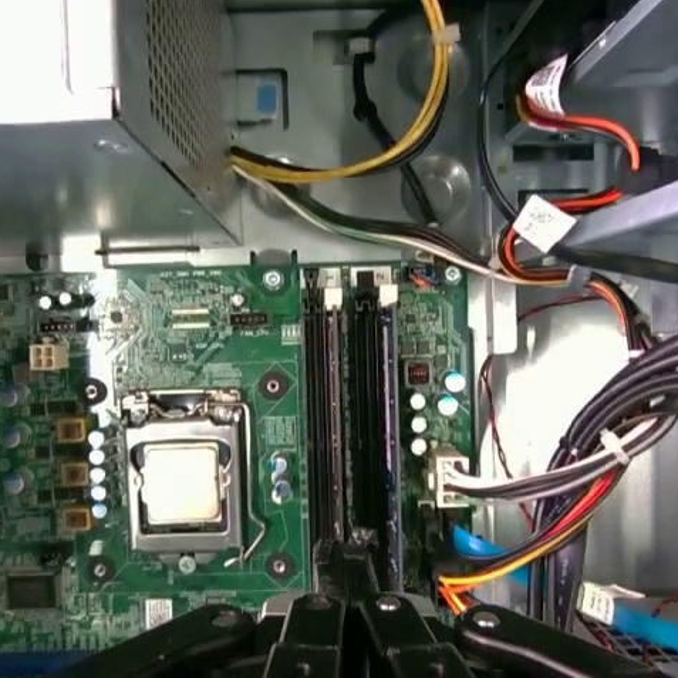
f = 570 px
(1) If the picture stays fixed, which way must the frame move to put the CPU socket in the centre, right or left?
Solution: left
(2) If an object at the centre and the CPU socket were listed from right to left, would the CPU socket be listed before or after the centre object?
Solution: after
(3) After spinning the image half a turn, is the motherboard at 118,451 on the right-hand side?
Solution: yes
